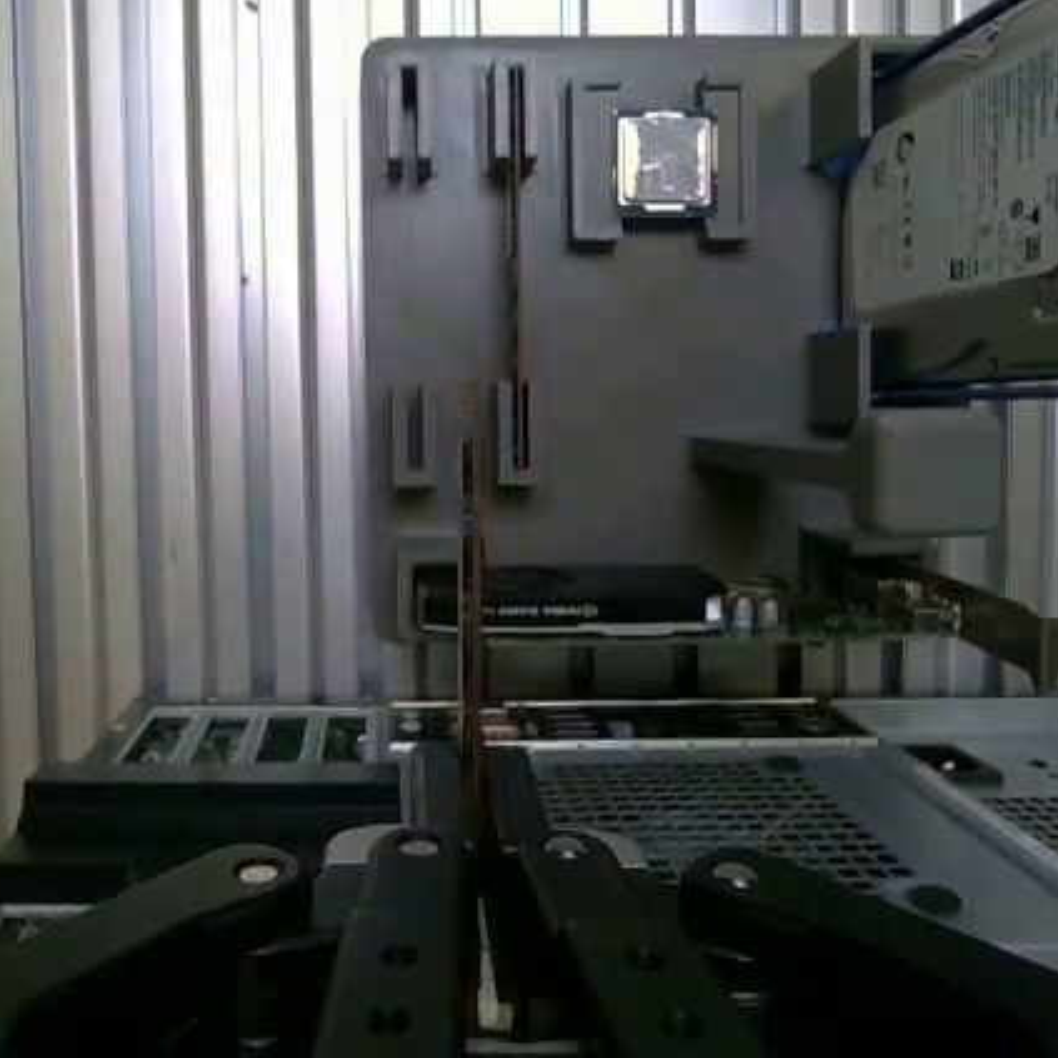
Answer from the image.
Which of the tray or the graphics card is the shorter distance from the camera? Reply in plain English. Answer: The graphics card, I think.
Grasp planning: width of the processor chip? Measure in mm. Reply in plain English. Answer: Around 35 mm, I'd say.
